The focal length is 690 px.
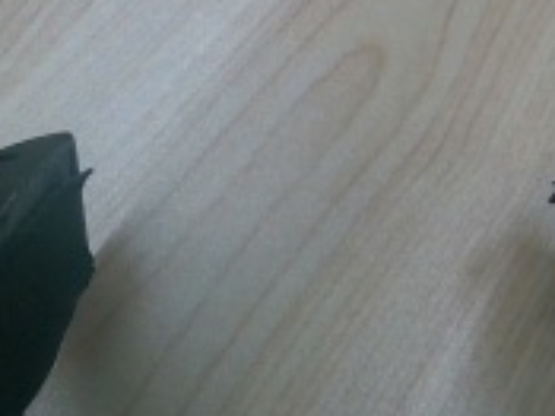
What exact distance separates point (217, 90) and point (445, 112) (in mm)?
39

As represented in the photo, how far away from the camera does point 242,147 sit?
113 mm

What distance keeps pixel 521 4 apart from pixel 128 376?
0.09 m

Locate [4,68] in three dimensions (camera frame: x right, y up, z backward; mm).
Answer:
(-47, 24, -120)

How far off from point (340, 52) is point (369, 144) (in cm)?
1.9

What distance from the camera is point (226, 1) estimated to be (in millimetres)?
125

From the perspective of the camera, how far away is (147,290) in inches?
4.09

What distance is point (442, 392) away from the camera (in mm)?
98

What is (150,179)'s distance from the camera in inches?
4.37

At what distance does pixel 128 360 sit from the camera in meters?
0.10

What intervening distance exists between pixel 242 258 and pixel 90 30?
5.1cm

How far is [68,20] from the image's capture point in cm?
12.4

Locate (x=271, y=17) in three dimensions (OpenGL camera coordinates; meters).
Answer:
(-0.001, 0.034, -0.124)

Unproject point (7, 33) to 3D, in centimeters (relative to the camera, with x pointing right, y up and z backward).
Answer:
(-4.8, 3.1, -12.3)

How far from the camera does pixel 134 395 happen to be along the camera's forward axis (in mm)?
98

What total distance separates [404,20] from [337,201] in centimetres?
3.8

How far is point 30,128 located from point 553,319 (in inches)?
3.48

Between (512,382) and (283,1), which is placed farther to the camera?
(283,1)

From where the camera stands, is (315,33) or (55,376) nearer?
(55,376)

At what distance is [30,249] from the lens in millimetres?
77
